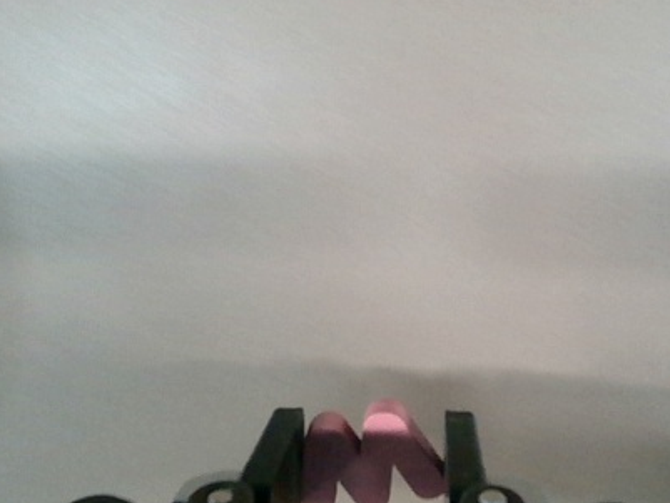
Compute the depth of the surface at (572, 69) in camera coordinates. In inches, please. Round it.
7 inches
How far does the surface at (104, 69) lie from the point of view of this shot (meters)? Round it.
0.21 meters
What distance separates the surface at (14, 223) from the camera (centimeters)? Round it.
22 centimeters
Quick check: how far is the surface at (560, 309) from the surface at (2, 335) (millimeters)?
180 millimeters
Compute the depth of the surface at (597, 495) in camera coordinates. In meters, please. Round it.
0.19 meters
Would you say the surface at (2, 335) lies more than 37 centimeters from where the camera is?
no
